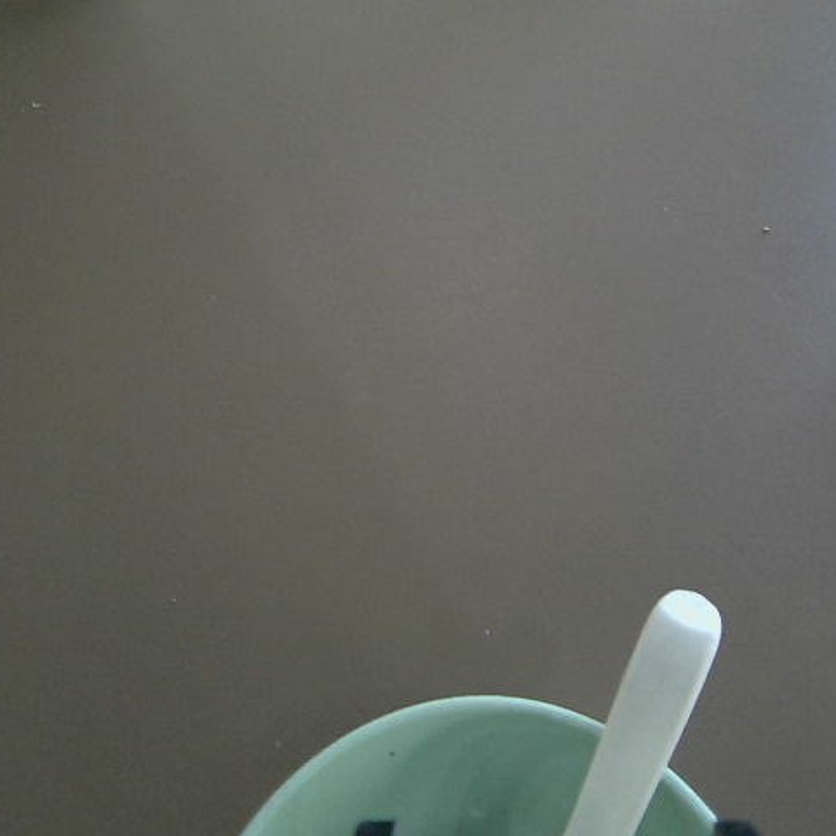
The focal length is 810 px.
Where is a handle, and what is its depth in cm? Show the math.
Pixel: (648, 716)
Opposite edges: (612, 707), (681, 734)
Apparent size = √((681 - 612)² + (734 - 707)²) = 74 px
True size ≈ 1.7 cm
Distance = focal length · true size / apparent size = 810 · 1.7 / 74 = 18.6 cm
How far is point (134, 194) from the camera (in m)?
0.37
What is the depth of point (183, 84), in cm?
40.9
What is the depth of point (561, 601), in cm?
26.7
